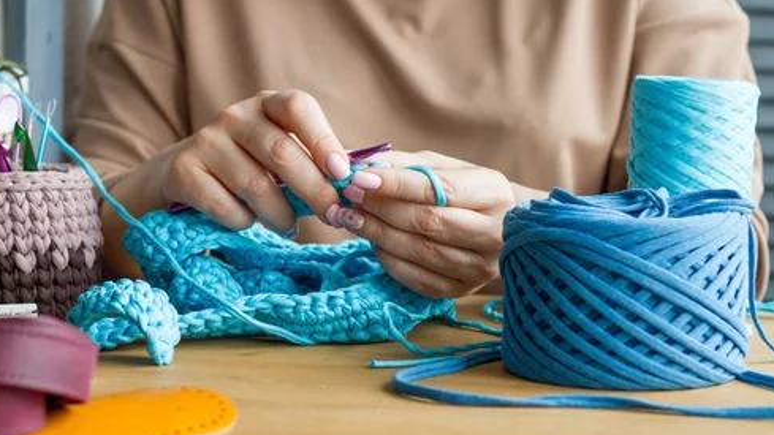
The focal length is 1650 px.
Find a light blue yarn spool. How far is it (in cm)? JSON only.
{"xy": [692, 135], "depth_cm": 114.9}
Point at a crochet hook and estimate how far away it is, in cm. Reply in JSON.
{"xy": [350, 154], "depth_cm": 119.9}
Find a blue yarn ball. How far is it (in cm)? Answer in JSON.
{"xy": [627, 288], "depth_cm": 104.0}
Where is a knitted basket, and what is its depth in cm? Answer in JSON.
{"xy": [10, 241], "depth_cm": 116.5}
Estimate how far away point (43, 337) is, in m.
0.908
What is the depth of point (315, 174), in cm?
118.8
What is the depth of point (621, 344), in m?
1.044
